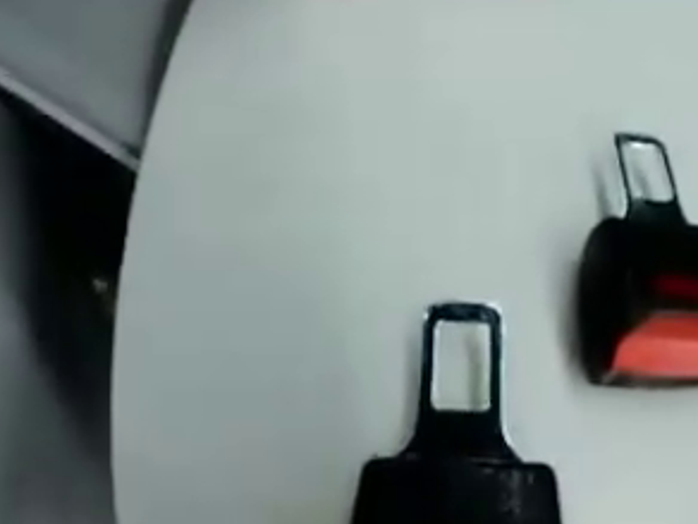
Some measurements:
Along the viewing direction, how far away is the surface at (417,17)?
Close to 21.8 cm.
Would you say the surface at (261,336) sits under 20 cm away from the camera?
Yep
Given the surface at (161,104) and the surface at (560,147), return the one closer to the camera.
Going with the surface at (560,147).
